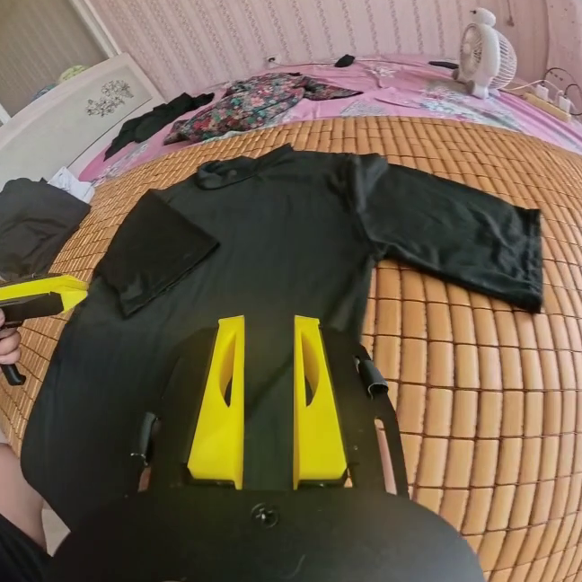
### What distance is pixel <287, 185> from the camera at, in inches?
It's about 14.3 inches away.

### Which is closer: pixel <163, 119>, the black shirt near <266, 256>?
The black shirt near <266, 256> is nearer the lens.

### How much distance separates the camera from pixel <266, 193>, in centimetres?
The camera is 36.4 centimetres from pixel <266, 193>.

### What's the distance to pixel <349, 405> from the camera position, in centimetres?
I'd estimate 7.2 centimetres.

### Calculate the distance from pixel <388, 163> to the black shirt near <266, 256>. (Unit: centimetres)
Somewhere around 24.3 centimetres.

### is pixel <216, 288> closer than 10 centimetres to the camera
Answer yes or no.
no

